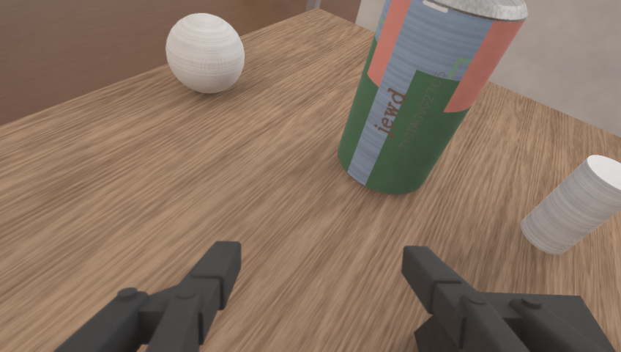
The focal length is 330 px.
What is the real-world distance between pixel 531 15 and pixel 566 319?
499mm

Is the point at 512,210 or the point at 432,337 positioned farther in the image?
the point at 512,210

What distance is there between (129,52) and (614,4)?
73.44 inches

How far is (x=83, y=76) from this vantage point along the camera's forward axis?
1.479 metres

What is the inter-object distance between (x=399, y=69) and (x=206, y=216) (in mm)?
129

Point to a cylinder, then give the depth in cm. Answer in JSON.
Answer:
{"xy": [575, 206], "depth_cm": 18.9}

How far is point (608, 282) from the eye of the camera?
0.205m

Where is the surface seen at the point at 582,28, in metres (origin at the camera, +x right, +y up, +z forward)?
(0.373, 0.202, 0.454)

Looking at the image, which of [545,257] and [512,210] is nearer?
[545,257]

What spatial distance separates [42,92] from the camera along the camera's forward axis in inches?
53.49

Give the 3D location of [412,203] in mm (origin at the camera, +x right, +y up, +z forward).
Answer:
(68, -18, 222)

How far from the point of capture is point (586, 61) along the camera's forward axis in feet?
1.542

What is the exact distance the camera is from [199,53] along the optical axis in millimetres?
225

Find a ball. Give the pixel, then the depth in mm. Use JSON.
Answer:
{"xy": [205, 53], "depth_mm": 226}

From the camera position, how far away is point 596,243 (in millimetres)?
228

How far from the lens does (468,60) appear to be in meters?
0.152

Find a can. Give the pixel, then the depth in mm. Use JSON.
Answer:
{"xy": [422, 86], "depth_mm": 163}

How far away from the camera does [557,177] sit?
27.5cm

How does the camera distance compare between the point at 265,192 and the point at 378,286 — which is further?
the point at 265,192

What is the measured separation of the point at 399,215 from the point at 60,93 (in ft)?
5.370
